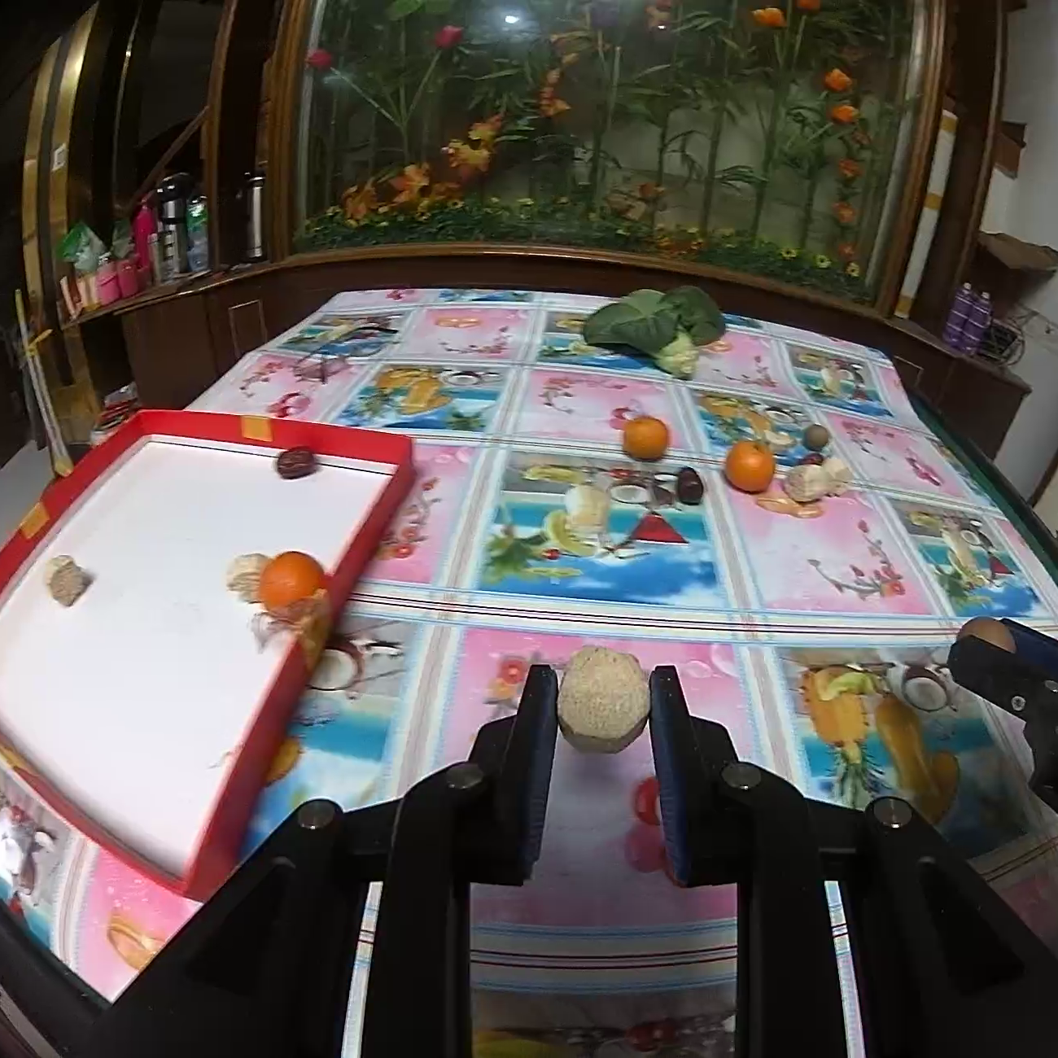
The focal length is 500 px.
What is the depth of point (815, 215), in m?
1.129
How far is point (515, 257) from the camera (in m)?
1.110
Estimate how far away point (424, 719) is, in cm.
18.0
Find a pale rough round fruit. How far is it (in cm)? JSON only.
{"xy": [605, 684], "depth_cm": 11.0}
